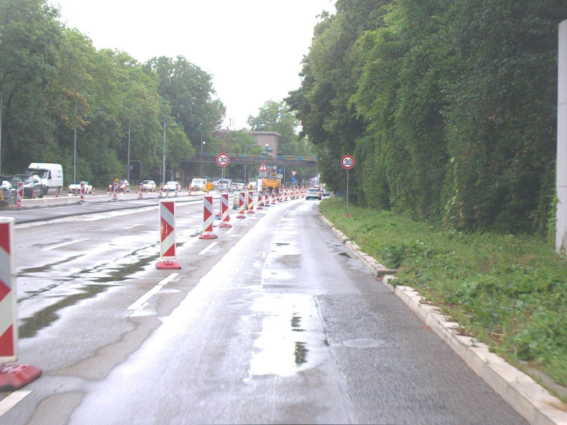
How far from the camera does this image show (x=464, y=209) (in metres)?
32.9

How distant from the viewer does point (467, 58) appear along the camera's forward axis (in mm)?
30499

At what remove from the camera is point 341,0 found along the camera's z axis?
6408cm

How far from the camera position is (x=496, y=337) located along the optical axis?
11.0 m

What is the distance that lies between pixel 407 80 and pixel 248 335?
26.3 m

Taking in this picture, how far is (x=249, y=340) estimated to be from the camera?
12246 millimetres

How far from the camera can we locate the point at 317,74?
78829 mm

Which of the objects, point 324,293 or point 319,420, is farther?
point 324,293

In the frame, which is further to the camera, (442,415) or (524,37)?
(524,37)

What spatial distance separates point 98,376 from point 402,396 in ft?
7.74

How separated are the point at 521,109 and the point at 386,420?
2299cm

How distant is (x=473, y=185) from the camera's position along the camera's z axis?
32.1 meters

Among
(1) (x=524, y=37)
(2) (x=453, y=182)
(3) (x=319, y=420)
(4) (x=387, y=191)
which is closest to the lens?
(3) (x=319, y=420)

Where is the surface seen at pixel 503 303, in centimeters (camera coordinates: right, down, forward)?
(254, 105, 1406)

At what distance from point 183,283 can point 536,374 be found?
995 cm

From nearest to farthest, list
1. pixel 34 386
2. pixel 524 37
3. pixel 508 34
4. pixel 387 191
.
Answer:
pixel 34 386 < pixel 524 37 < pixel 508 34 < pixel 387 191

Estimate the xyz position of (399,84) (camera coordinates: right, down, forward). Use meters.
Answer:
(3.68, -4.02, 38.48)

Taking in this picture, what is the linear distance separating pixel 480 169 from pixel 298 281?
14359 mm

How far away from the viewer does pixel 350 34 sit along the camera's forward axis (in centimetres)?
6225

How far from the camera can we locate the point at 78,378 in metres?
9.69

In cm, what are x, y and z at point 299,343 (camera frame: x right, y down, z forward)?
(16, 132, 1228)

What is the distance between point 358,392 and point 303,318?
5.16m
